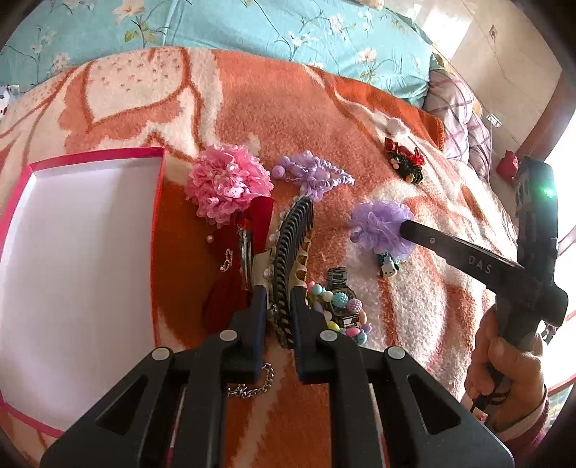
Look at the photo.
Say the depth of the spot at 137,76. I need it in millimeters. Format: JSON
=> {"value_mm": 253}
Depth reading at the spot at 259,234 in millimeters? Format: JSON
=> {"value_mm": 185}
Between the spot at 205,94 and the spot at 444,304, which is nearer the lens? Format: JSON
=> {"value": "spot at 444,304"}
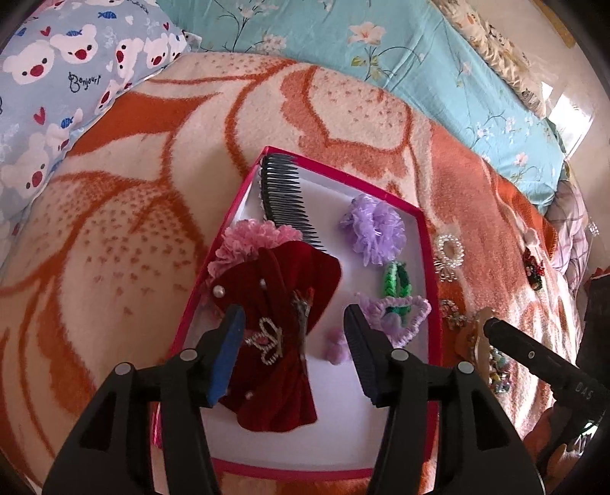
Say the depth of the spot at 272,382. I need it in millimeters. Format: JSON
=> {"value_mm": 129}
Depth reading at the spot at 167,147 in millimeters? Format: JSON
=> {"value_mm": 235}
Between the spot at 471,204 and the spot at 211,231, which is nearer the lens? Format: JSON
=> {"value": "spot at 211,231"}
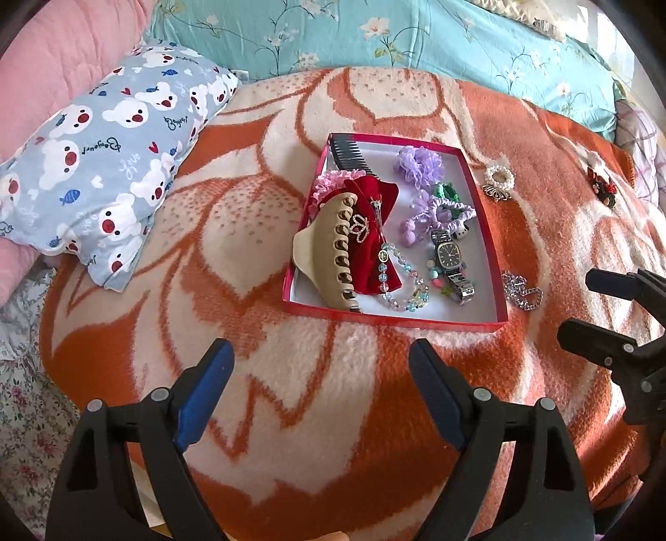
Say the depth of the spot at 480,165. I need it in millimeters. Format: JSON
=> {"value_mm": 364}
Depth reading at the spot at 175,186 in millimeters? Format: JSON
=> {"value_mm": 371}
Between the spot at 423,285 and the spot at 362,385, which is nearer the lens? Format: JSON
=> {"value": "spot at 362,385"}
